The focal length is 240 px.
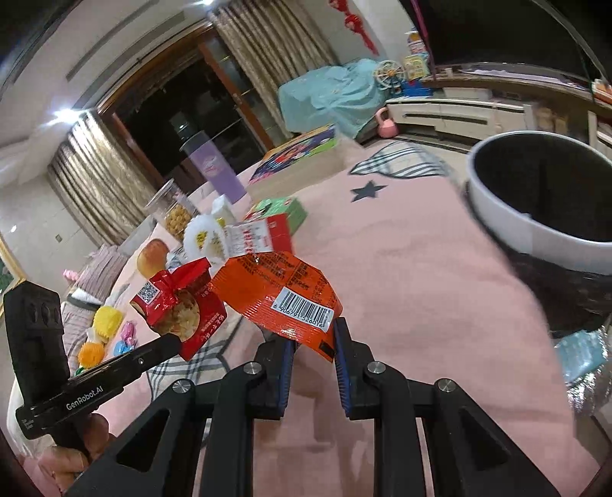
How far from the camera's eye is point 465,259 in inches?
5.66

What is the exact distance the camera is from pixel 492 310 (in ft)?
0.363

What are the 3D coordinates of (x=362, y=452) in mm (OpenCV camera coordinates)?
(28, 104, 96)

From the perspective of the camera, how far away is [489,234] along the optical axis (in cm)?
14.2

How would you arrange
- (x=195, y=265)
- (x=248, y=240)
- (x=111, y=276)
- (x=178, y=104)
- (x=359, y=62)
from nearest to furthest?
(x=195, y=265)
(x=248, y=240)
(x=359, y=62)
(x=111, y=276)
(x=178, y=104)

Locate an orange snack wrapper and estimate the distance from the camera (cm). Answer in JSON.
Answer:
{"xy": [279, 298], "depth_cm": 11.2}

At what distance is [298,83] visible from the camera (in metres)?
1.851

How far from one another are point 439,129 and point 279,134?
1850mm

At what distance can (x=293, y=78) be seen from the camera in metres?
2.011

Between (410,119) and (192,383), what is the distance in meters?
1.878

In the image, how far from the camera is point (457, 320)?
4.75 inches

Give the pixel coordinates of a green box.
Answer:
(283, 208)

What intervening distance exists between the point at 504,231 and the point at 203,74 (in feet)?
12.081

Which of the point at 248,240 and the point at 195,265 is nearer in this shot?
the point at 195,265

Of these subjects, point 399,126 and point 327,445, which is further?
point 399,126

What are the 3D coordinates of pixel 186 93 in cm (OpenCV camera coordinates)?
(-173.4, -236.4, 230.6)

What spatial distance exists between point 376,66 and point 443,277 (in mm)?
2024

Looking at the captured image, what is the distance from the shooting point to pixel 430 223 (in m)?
0.185

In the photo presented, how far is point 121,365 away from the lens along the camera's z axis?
0.109 m
